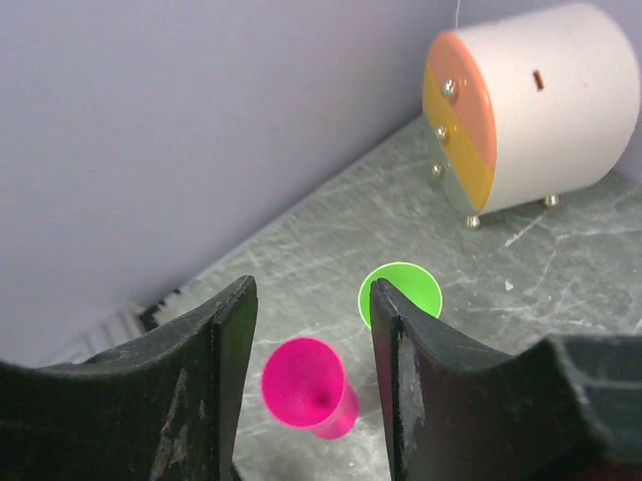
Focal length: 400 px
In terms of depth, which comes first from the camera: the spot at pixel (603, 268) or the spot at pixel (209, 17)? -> the spot at pixel (209, 17)
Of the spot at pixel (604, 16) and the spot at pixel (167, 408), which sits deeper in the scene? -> the spot at pixel (604, 16)
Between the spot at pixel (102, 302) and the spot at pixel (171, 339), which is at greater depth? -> the spot at pixel (102, 302)
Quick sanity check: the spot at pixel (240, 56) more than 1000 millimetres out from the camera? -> no
